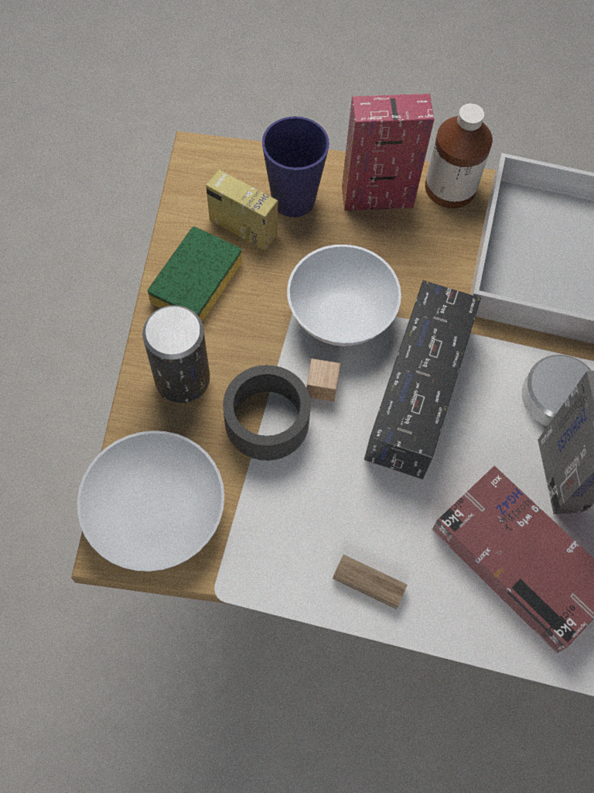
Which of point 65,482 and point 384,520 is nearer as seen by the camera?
point 384,520

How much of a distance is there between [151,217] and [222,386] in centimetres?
110.3

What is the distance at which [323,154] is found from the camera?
1098 mm

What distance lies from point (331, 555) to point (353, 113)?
508mm

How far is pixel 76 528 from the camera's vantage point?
178.0cm

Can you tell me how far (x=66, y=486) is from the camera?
1.815 m

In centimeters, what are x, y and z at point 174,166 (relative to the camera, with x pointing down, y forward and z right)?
(-30.8, 122.3, -16.4)

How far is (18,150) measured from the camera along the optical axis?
84.95 inches

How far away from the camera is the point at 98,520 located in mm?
1001

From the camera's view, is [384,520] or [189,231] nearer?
[384,520]

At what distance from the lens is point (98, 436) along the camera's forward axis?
186.2 centimetres

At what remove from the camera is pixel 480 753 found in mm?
1628

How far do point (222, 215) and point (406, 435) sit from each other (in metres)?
0.385

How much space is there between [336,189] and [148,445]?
43.8 cm

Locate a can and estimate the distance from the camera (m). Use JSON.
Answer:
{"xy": [177, 353], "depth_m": 0.970}

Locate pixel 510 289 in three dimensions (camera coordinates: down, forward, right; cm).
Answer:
(-13.5, 115.4, 27.0)

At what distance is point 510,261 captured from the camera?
3.843 ft

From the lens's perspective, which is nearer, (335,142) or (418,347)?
(418,347)

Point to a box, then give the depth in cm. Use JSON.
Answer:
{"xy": [422, 380], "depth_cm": 102.0}
